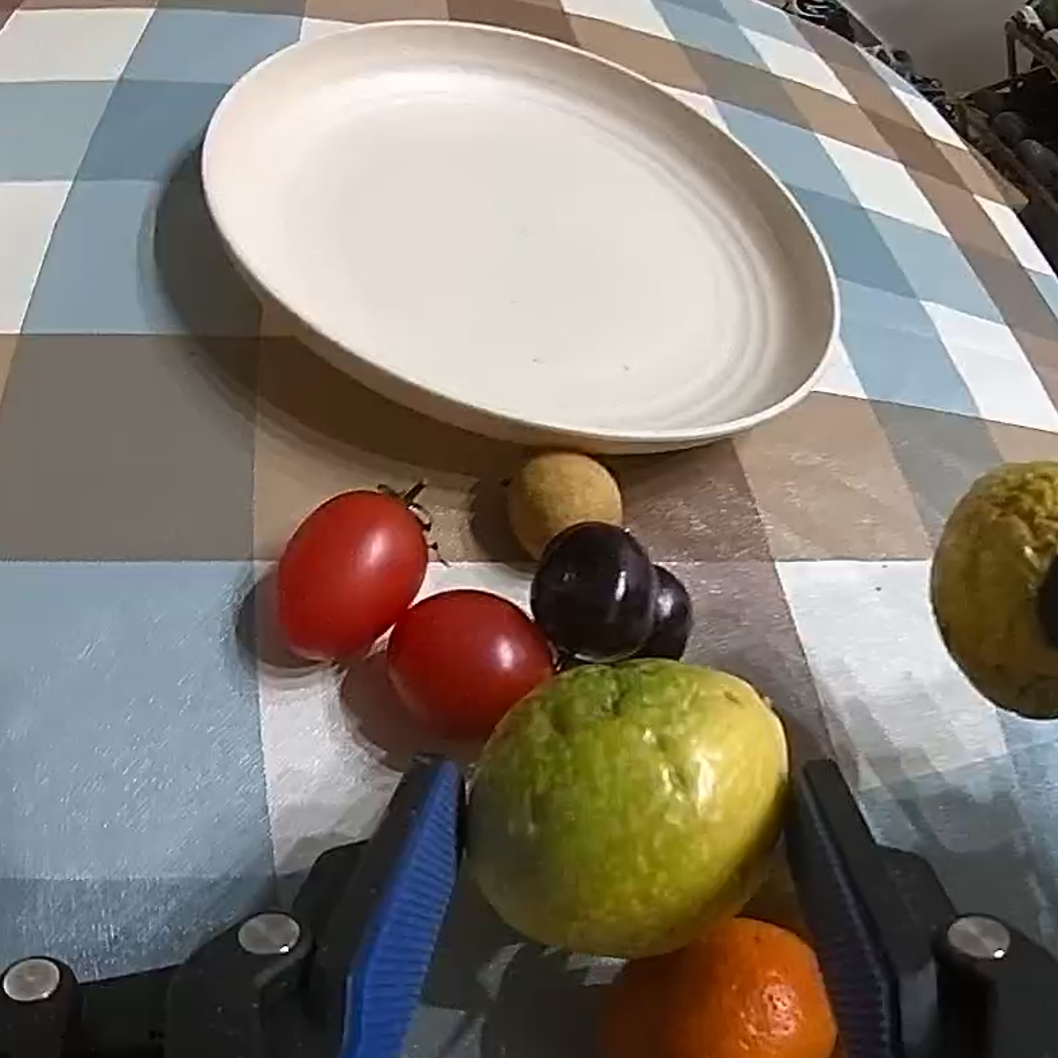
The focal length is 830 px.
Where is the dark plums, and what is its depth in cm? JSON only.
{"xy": [596, 573], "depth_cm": 15.3}
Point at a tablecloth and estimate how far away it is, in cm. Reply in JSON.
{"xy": [14, 661], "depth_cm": 13.0}
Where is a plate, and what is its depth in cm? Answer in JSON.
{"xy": [512, 229], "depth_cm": 24.3}
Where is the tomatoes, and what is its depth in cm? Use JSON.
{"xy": [353, 569], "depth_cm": 14.5}
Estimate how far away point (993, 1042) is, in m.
0.06
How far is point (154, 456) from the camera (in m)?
0.16
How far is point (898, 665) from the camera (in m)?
0.22
